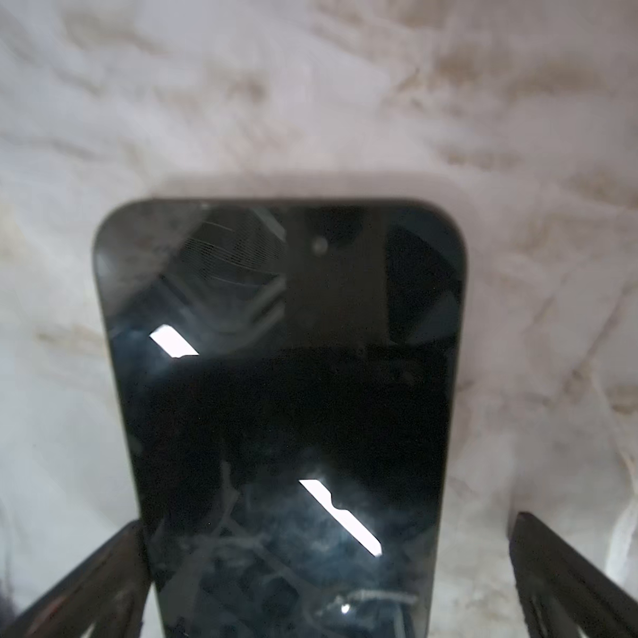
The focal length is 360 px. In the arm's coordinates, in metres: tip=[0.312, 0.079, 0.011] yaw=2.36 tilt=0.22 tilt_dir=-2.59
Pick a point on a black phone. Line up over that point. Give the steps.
Black phone: pixel (318, 559)
Going straight down, the gripper lands at: (332, 535)
Gap right in the image: about -0.004 m
Gap up in the image: about -0.002 m
Image right, in the arm's axes = (cos(yaw), sin(yaw)) = (cos(2.36), sin(2.36)) = (-0.710, 0.704)
Image up, in the arm's axes = (-sin(yaw), cos(yaw)) = (-0.704, -0.710)
Move = gap right * image right + gap up * image up = -0.004 * (-0.710, 0.704) + (-0.002) * (-0.704, -0.710) = (0.004, -0.001) m
New position = tip + move = (0.312, 0.079) + (0.004, -0.001) = (0.316, 0.078) m
Distance to move = sqrt(0.004^2 + (-0.001)^2) = 0.004 m
Lined up before the move (within 0.02 m)? 0.004 < 0.02, so yes
